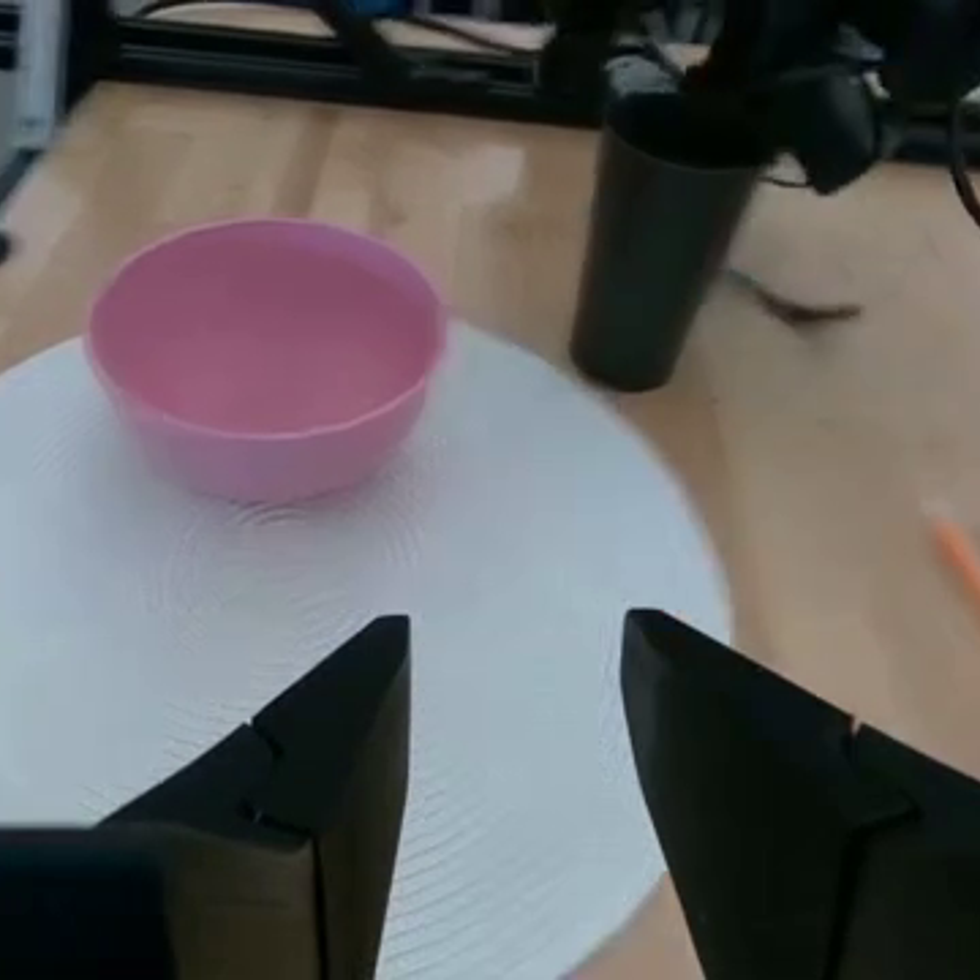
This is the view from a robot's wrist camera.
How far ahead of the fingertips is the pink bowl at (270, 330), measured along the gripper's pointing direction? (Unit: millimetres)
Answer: 332 millimetres
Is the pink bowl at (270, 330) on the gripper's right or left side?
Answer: Left
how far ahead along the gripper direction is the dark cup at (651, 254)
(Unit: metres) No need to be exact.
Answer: 0.32 metres
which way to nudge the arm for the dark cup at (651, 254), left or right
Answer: Right
